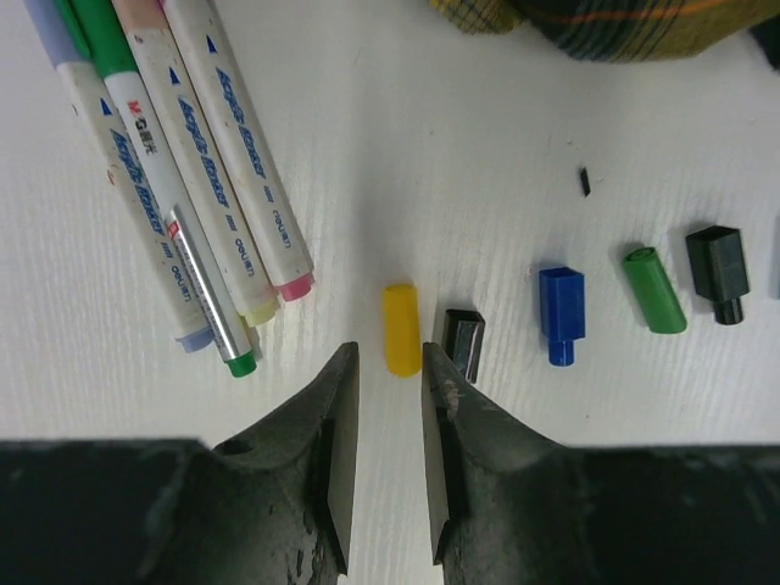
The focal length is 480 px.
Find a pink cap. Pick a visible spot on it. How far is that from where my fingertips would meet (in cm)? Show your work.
Where the fingertips would meet: at (389, 353), depth ≈ 14.9 cm
Pink cap: at (296, 289), depth ≈ 15.5 cm
Ahead = object depth − fingertip depth = 15.5 − 14.9 = 0.6 cm
Right of the fingertips ≈ -3.0 cm
Down from the fingertips ≈ -2.0 cm
Straight-line distance = √(ahead² + right² + down²) = √(0.6² + (-3.0)² + (-2.0)²) = 3.7 cm
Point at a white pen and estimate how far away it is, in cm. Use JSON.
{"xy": [199, 35], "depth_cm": 13.5}
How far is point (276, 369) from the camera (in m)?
0.171
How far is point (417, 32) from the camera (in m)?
0.145
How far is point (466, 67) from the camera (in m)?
0.148
